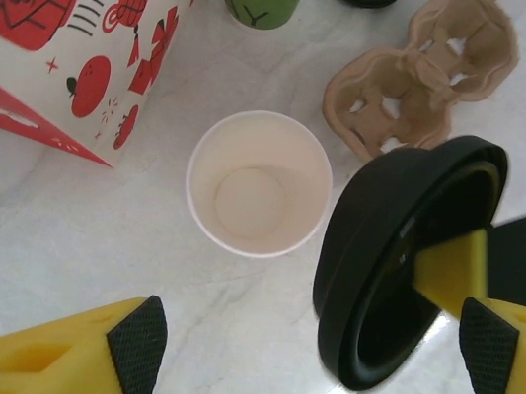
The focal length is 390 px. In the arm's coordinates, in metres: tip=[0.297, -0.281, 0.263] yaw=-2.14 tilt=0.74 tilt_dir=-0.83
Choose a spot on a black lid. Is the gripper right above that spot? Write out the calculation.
Black lid: at (365, 230)
Spot straight below the gripper: (244, 285)
Gap right in the picture ≈ 0.013 m
Gap up in the picture ≈ 0.020 m
Picture right, in the arm's axes = (cos(yaw), sin(yaw)) = (cos(-2.14), sin(-2.14)) = (-0.539, -0.842)
Picture up, in the arm's axes = (-sin(yaw), cos(yaw)) = (0.842, -0.539)
Move = gap right × picture right + gap up × picture up = 0.013 × (-0.539, -0.842) + 0.020 × (0.842, -0.539) = (0.010, -0.022) m
New position = tip + move = (0.297, -0.281) + (0.010, -0.022) = (0.307, -0.303) m
Distance to move = √(0.010² + (-0.022)²) = 0.024 m
Lined up (within 0.02 m)? 0.024 ≥ 0.02, so no
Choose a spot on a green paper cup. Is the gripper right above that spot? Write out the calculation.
Green paper cup: at (259, 183)
Spot straight below the gripper: (244, 285)
Gap right in the picture ≈ 0.009 m
Gap up in the picture ≈ 0.086 m
Picture right, in the arm's axes = (cos(yaw), sin(yaw)) = (cos(-2.14), sin(-2.14)) = (-0.539, -0.842)
Picture up, in the arm's axes = (-sin(yaw), cos(yaw)) = (0.842, -0.539)
Move = gap right × picture right + gap up × picture up = 0.009 × (-0.539, -0.842) + 0.086 × (0.842, -0.539) = (0.068, -0.054) m
New position = tip + move = (0.297, -0.281) + (0.068, -0.054) = (0.365, -0.335) m
Distance to move = √(0.068² + (-0.054)²) = 0.087 m
Lined up (within 0.02 m)? 0.087 ≥ 0.02, so no
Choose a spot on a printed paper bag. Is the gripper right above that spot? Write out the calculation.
Printed paper bag: at (89, 24)
Spot straight below the gripper: (244, 285)
Gap right in the picture ≈ -0.093 m
Gap up in the picture ≈ 0.132 m
Picture right, in the arm's axes = (cos(yaw), sin(yaw)) = (cos(-2.14), sin(-2.14)) = (-0.539, -0.842)
Picture up, in the arm's axes = (-sin(yaw), cos(yaw)) = (0.842, -0.539)
Move = gap right × picture right + gap up × picture up = -0.093 × (-0.539, -0.842) + 0.132 × (0.842, -0.539) = (0.161, 0.007) m
New position = tip + move = (0.297, -0.281) + (0.161, 0.007) = (0.458, -0.274) m
Distance to move = √(0.161² + 0.007²) = 0.161 m
Lined up (within 0.02 m)? 0.161 ≥ 0.02, so no
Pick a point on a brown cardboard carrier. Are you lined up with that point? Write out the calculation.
Brown cardboard carrier: at (424, 73)
Spot straight below the gripper: (244, 285)
Gap right in the picture ≈ 0.149 m
Gap up in the picture ≈ 0.182 m
Picture right, in the arm's axes = (cos(yaw), sin(yaw)) = (cos(-2.14), sin(-2.14)) = (-0.539, -0.842)
Picture up, in the arm's axes = (-sin(yaw), cos(yaw)) = (0.842, -0.539)
Move = gap right × picture right + gap up × picture up = 0.149 × (-0.539, -0.842) + 0.182 × (0.842, -0.539) = (0.073, -0.224) m
New position = tip + move = (0.297, -0.281) + (0.073, -0.224) = (0.370, -0.505) m
Distance to move = √(0.073² + (-0.224)²) = 0.236 m
Lined up (within 0.02 m)? 0.236 ≥ 0.02, so no
